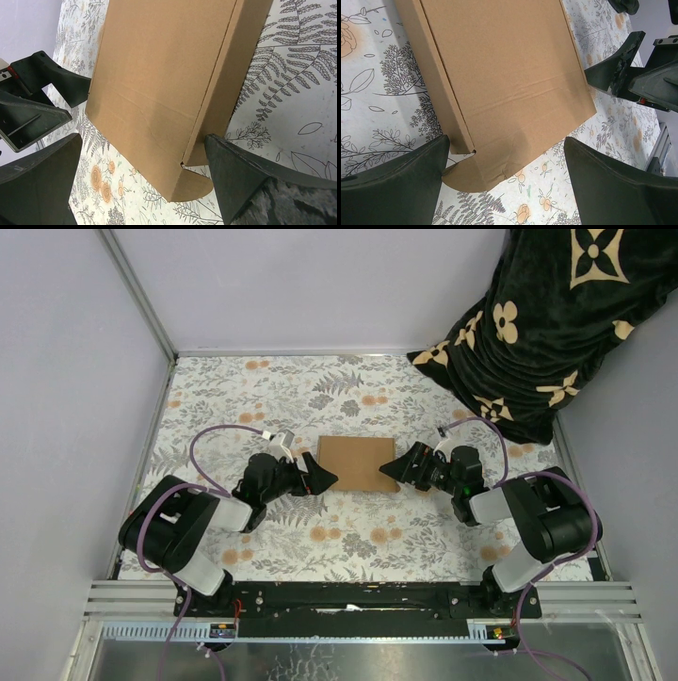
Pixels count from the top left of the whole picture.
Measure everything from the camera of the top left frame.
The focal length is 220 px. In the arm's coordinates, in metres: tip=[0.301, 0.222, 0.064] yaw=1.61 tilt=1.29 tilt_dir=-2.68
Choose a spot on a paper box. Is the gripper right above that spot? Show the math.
Paper box: at (165, 83)
Going straight down, the gripper lands at: (172, 139)
Offset right in the image ≈ -0.005 m
Offset up in the image ≈ 0.045 m
Image right, in the arm's axes = (cos(yaw), sin(yaw)) = (cos(1.61), sin(1.61)) = (-0.039, 0.999)
Image up, in the arm's axes = (-sin(yaw), cos(yaw)) = (-0.999, -0.039)
Move = offset right * image right + offset up * image up = -0.005 * (-0.039, 0.999) + 0.045 * (-0.999, -0.039) = (-0.045, -0.007) m
New position = tip + move = (0.301, 0.222) + (-0.045, -0.007) = (0.256, 0.215) m
Distance to move = sqrt((-0.045)^2 + (-0.007)^2) = 0.046 m
Lined up (within 0.02 m)? 0.046 >= 0.02, so no
